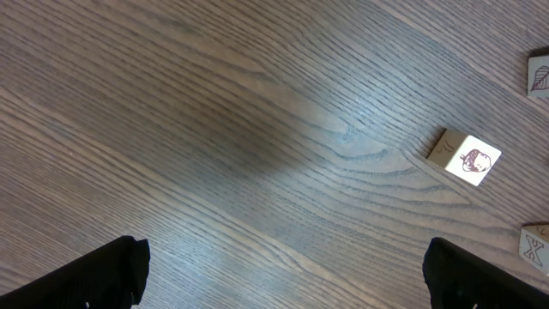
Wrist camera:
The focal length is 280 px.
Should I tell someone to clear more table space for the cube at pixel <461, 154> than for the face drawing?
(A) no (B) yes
B
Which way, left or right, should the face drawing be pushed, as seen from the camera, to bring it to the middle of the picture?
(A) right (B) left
B
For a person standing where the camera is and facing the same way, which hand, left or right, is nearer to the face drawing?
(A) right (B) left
A
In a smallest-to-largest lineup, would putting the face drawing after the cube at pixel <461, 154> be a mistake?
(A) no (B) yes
B
